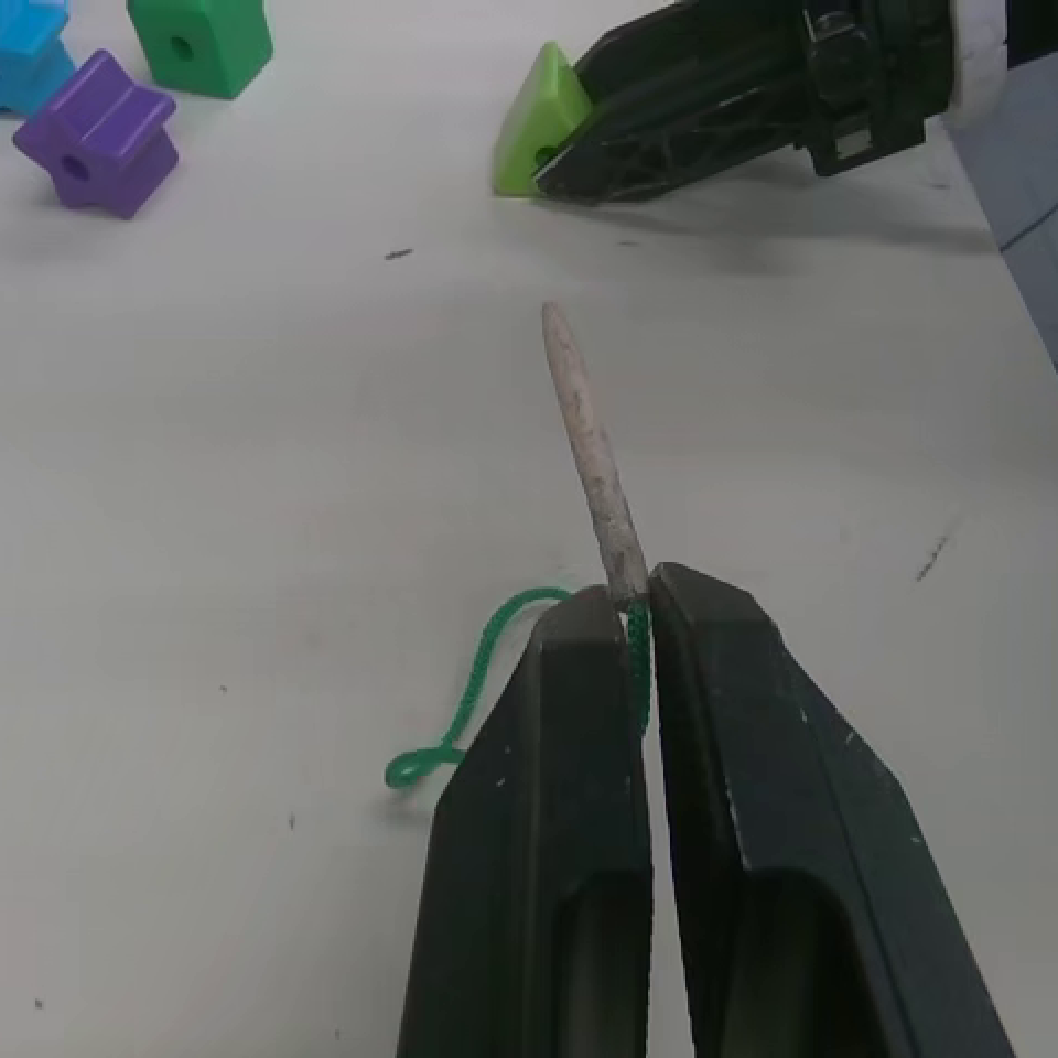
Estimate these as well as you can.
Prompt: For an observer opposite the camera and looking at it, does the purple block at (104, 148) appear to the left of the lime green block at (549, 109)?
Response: No

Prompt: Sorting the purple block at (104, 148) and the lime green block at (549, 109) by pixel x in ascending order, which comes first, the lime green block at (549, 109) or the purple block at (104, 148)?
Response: The purple block

